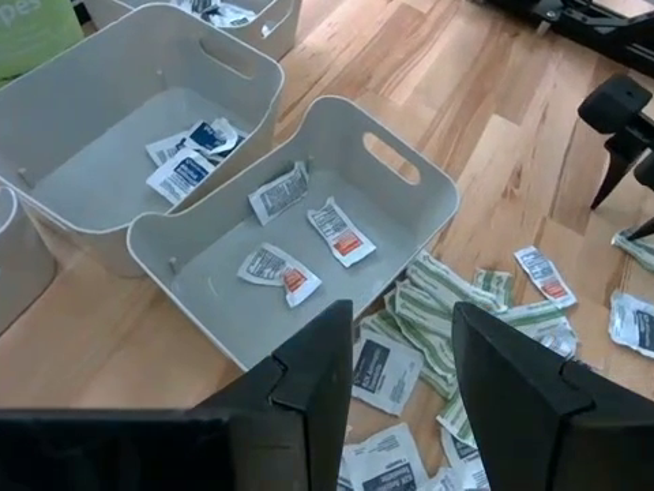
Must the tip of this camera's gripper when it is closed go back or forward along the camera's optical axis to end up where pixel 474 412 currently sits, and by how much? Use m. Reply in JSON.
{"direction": "back", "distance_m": 0.022}

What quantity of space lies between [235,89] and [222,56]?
0.03 m

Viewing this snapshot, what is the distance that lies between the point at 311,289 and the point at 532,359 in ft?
0.90

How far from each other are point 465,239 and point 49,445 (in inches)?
15.04

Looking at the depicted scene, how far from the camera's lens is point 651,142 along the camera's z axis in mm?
348

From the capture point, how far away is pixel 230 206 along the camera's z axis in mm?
342

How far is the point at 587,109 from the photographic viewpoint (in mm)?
364

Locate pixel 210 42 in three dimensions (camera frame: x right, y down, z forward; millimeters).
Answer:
(-97, -169, 377)

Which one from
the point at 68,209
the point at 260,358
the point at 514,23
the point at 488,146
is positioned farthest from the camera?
the point at 514,23

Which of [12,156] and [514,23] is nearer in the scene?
[12,156]

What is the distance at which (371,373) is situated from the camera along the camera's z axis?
0.32 meters

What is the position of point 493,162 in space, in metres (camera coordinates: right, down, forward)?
(0.170, -0.084, 0.438)

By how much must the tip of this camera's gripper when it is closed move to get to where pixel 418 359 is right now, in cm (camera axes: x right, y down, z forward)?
(5.1, 6.6, 21.9)

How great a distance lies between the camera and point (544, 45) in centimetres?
54.8

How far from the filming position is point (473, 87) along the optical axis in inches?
19.30

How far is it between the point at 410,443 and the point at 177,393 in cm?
16.2

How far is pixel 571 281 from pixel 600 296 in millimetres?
28

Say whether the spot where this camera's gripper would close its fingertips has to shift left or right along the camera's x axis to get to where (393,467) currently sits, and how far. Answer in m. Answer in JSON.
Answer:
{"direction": "right", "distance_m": 0.026}

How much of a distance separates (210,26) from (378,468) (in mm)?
356

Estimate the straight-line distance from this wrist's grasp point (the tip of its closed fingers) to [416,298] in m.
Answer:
0.25

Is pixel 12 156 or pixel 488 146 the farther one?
pixel 488 146

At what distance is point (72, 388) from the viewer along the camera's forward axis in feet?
0.98

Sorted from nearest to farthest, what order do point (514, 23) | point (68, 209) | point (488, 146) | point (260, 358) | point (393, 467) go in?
point (393, 467)
point (260, 358)
point (68, 209)
point (488, 146)
point (514, 23)

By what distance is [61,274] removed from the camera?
1.102ft

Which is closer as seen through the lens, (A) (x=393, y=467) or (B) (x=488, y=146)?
(A) (x=393, y=467)

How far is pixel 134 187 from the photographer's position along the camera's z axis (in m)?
0.37

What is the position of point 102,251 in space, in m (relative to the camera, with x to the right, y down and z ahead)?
(-0.143, 0.004, 0.293)
